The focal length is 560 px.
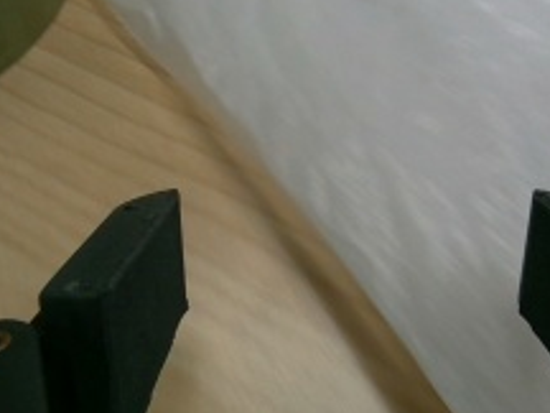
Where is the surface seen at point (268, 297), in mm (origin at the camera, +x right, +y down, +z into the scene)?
(-1, 21, 128)

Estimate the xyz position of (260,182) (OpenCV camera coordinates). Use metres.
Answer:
(-0.003, -0.006, 0.145)

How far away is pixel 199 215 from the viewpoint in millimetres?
139

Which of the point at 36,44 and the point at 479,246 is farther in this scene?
the point at 36,44

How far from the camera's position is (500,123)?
0.16 meters

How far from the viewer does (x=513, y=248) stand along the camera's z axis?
13.3 centimetres

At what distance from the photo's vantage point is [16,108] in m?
0.16

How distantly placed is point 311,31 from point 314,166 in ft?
0.18

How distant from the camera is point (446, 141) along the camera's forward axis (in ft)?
0.50

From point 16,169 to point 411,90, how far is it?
0.367 feet

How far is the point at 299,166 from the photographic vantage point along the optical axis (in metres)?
0.15

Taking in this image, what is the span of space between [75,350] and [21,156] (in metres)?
0.10

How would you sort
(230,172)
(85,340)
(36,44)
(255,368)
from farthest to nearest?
1. (36,44)
2. (230,172)
3. (255,368)
4. (85,340)

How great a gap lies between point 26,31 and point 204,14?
0.05 meters

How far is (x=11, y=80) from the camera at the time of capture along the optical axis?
0.16 m

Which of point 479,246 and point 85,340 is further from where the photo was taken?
point 479,246

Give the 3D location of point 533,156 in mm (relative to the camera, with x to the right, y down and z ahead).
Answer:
(72, -14, 150)

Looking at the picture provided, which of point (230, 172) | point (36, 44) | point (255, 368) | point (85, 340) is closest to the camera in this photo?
point (85, 340)

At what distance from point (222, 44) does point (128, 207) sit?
0.09 metres

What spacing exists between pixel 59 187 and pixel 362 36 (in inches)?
4.01

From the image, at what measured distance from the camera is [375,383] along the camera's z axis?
0.12 meters

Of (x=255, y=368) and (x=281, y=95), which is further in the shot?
(x=281, y=95)

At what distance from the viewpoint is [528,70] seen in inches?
6.65
